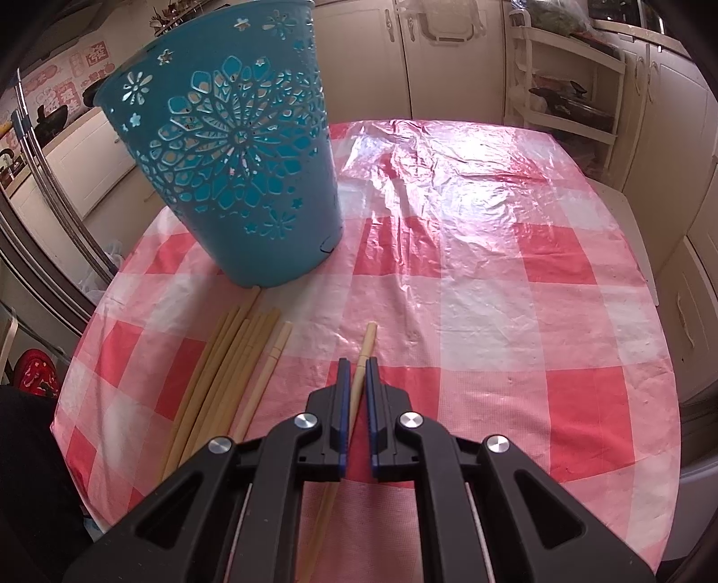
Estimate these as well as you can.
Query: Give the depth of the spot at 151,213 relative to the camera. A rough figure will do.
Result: 1.03 meters.
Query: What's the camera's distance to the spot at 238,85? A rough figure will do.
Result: 0.08 meters.
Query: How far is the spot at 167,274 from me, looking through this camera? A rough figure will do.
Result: 0.21 meters.
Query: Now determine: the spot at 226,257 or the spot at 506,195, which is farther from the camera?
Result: The spot at 506,195.
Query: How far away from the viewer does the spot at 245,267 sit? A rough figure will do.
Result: 0.16 meters.
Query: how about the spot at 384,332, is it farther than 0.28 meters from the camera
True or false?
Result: False.
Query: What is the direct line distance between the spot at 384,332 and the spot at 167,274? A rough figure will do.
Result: 0.21 meters.
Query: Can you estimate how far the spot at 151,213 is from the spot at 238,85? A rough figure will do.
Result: 1.41 meters.
